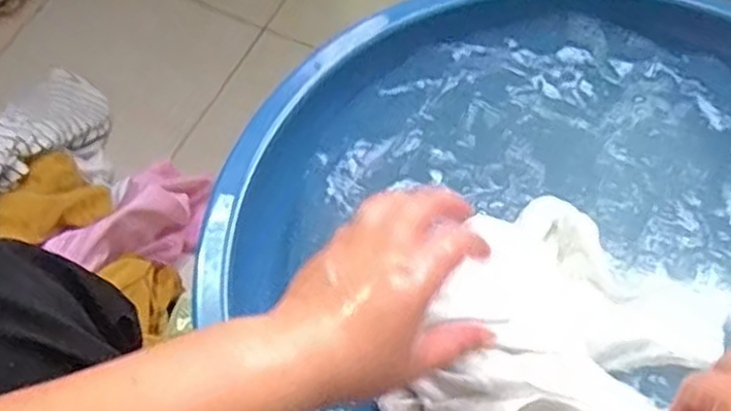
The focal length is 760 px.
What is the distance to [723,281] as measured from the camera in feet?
1.633

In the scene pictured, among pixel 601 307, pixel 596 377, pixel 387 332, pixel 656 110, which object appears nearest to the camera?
pixel 387 332

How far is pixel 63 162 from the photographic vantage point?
0.850 meters

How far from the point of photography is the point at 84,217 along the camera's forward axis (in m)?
0.824

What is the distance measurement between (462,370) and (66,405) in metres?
0.210

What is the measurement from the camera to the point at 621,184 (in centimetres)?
52.5

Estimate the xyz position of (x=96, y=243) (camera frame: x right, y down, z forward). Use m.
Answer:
(-0.277, 0.040, 0.780)

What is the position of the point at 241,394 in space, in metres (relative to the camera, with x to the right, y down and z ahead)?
(-0.053, 0.081, 0.318)

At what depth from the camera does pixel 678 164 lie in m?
0.536

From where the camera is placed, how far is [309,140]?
0.540 metres

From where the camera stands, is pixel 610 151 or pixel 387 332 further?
pixel 610 151

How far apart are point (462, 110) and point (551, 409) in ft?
0.823

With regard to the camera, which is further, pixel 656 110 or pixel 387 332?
pixel 656 110

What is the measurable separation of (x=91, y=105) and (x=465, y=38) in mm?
540

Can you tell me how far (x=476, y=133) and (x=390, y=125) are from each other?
0.065 meters

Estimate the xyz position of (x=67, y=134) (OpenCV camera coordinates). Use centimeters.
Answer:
(-34.0, -8.0, 87.4)

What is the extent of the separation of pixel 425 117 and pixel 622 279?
0.183 meters

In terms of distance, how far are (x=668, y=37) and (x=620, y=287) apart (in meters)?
0.215

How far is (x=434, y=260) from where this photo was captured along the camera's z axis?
1.201 ft

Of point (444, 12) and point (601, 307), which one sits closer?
point (601, 307)

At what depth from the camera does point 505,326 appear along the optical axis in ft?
1.440

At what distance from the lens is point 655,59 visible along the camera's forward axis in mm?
584

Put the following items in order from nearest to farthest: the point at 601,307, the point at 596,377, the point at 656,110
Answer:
the point at 596,377, the point at 601,307, the point at 656,110
